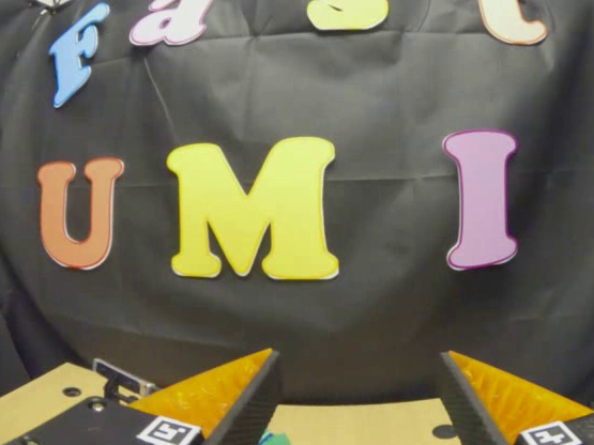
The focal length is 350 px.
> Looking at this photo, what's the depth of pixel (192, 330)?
27 inches
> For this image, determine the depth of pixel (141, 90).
29 inches
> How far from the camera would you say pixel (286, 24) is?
27 inches
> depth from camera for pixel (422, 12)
25 inches
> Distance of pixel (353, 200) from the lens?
25 inches
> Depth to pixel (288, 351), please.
26 inches
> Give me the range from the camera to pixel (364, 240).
25 inches
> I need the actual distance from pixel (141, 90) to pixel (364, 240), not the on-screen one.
26 inches
